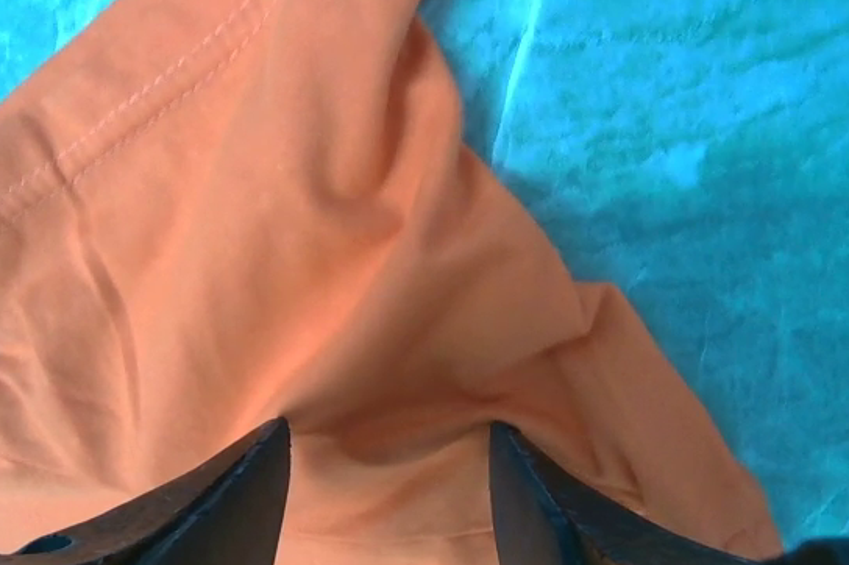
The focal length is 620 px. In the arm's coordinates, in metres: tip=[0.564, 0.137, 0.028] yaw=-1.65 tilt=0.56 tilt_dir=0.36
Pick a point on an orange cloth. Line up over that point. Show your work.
Orange cloth: at (228, 220)
Spot straight below the gripper: (391, 426)
Gap right in the picture ~ -0.034 m
Gap up in the picture ~ 0.050 m
Picture right, in the arm's axes = (cos(yaw), sin(yaw)) = (cos(-1.65), sin(-1.65)) = (-0.079, -0.997)
Picture up, in the arm's axes = (-sin(yaw), cos(yaw)) = (0.997, -0.079)
Move = gap right * picture right + gap up * picture up = -0.034 * (-0.079, -0.997) + 0.050 * (0.997, -0.079) = (0.053, 0.030) m
Target = tip + move = (0.564, 0.137) + (0.053, 0.030) = (0.617, 0.167) m
Length of the move = sqrt(0.053**2 + 0.030**2) = 0.061 m
Lined up already (within 0.02 m)? 0.061 >= 0.02, so no
